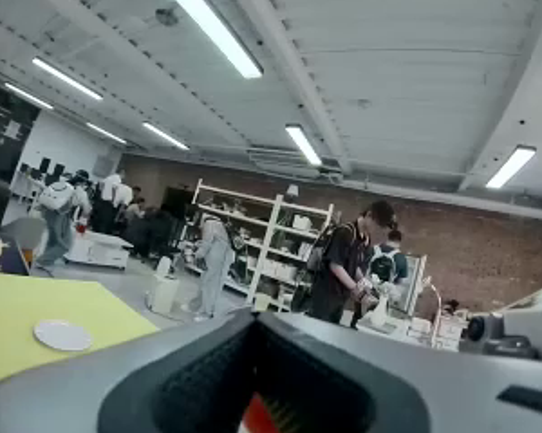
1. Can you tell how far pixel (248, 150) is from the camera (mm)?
5162 millimetres.
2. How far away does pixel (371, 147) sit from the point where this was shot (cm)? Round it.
411 centimetres.
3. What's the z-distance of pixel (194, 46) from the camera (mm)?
2568 millimetres.
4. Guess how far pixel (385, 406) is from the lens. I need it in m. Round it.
0.06 metres.
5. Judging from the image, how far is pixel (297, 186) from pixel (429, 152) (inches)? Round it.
93 inches.
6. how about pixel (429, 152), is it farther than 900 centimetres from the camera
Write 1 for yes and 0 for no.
0
